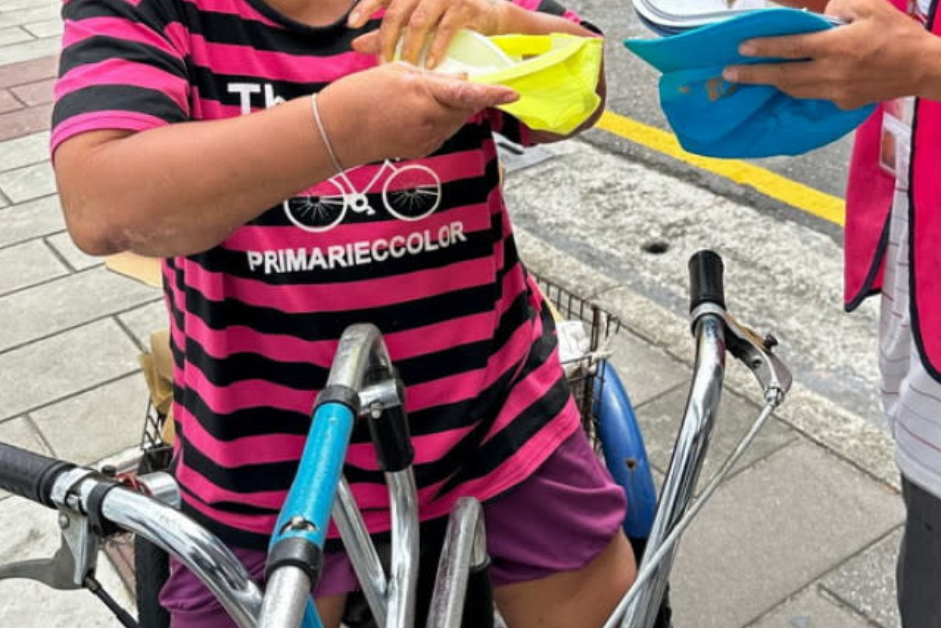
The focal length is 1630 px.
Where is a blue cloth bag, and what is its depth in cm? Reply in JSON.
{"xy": [738, 103], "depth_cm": 151.7}
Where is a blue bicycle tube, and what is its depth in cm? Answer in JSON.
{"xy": [312, 528], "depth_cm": 126.9}
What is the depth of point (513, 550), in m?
1.756
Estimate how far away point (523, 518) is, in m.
1.757
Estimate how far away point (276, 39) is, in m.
1.537
